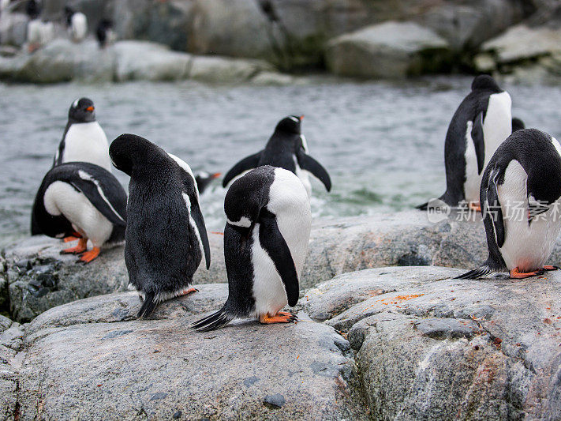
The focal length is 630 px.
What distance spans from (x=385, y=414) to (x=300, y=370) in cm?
38

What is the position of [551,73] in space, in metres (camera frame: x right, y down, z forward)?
(6.74, -3.39, 15.54)

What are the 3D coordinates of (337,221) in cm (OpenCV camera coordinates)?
(49, 10, 546)

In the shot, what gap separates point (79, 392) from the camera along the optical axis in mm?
2627

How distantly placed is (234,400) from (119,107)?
1266 cm

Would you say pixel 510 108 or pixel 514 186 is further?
pixel 510 108

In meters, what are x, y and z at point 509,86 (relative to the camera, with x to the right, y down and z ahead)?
(5.58, -3.02, 15.27)

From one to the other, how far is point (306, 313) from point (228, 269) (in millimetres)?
557

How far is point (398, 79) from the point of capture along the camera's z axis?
17.0 meters

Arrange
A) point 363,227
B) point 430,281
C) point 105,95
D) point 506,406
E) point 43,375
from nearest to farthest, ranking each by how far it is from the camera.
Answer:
point 506,406, point 43,375, point 430,281, point 363,227, point 105,95

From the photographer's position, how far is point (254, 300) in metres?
3.13

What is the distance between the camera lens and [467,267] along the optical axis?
14.2ft

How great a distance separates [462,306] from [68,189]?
3064 millimetres

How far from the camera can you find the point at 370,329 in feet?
9.34

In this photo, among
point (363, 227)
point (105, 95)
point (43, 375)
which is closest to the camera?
point (43, 375)

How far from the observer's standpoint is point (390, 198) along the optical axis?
7.99m

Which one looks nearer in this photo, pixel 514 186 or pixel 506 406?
pixel 506 406

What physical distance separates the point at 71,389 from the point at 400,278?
1943mm

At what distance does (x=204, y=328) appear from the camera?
3.10 metres

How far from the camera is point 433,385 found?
2.43m

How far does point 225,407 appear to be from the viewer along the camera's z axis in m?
2.47

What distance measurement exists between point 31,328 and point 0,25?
21.0 meters

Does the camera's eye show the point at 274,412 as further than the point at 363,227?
No
